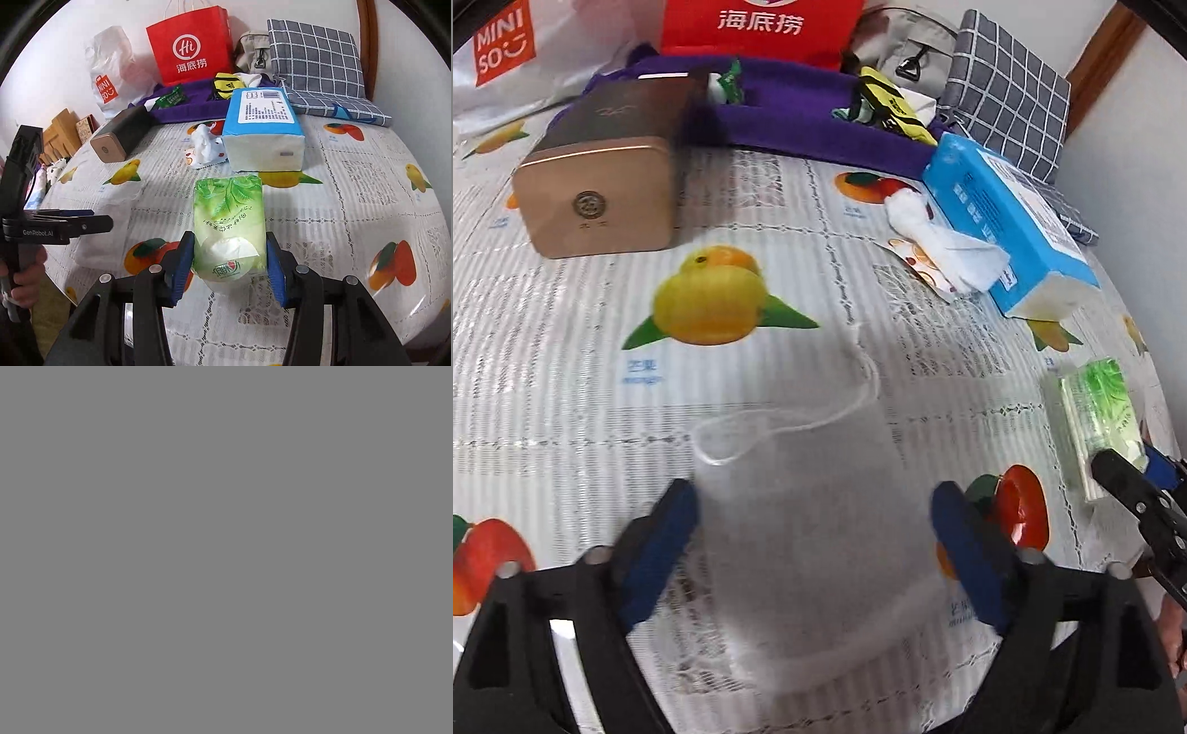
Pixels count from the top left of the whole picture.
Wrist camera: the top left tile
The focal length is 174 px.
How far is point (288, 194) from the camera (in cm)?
18.0
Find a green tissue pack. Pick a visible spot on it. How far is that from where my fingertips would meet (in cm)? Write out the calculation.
Where the fingertips would meet: pixel (230, 239), depth ≈ 12.9 cm
Green tissue pack: pixel (230, 222), depth ≈ 10.9 cm
Ahead = object depth − fingertip depth = 10.9 − 12.9 = -2.0 cm
Right of the fingertips ≈ -0.1 cm
Down from the fingertips ≈ -1.7 cm
Total distance = √(ahead² + right² + down²) = √((-2.0)² + (-0.1)² + (-1.7)²) = 2.6 cm
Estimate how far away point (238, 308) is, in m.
0.115
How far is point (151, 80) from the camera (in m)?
0.448
